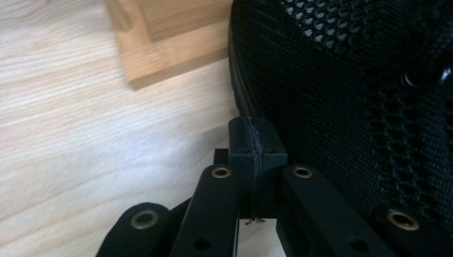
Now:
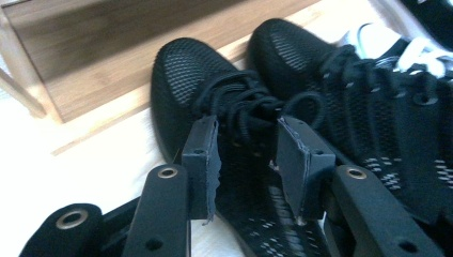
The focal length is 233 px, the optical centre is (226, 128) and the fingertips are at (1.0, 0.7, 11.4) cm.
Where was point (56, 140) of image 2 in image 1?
[140, 65]
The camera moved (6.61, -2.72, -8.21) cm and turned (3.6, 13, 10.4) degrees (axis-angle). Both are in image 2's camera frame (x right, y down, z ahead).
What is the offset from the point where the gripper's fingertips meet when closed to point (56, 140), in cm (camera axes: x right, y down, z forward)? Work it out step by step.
Same point in image 1: (140, 65)
Lens distortion: small
Without the rotation = (140, 65) rotated by (-3.6, -13, -10.4) degrees = (65, 97)
Shift in y = 97 - 140 = -43 px
Pixels from centre = 97 - 128 = -31 px
Depth = (focal length * move down - pixels from centre * move ahead) / shift = (233 * (-2.72) - (-31) * (-8.21)) / (-43) = (-633.76 - 254.51) / (-43) = -888.27 / (-43) = 20.7 cm
Right of the camera ~ -15.3 cm
Down from the camera ~ 1.1 cm
From the fingertips = (right, down, depth) - fingertips = (-15.3, 1.1, 20.7) - (1.0, 0.7, 11.4) = (-16.3, 0.4, 9.3) cm
If I closed now, would that point be between the fingertips? no
